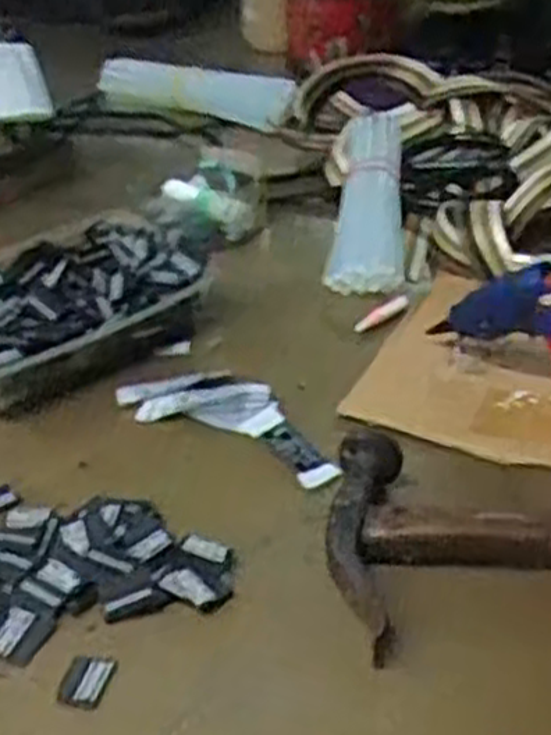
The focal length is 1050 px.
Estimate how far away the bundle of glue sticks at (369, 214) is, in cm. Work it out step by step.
Edge pixels: (364, 115), (363, 294)
Actual span ≈ 12.9 cm
Apparent span = √((364 - 363)² + (294 - 115)²) = 179 px
Depth = focal length · actual span / apparent span = 1050 · 12.9 / 179 = 75.7 cm
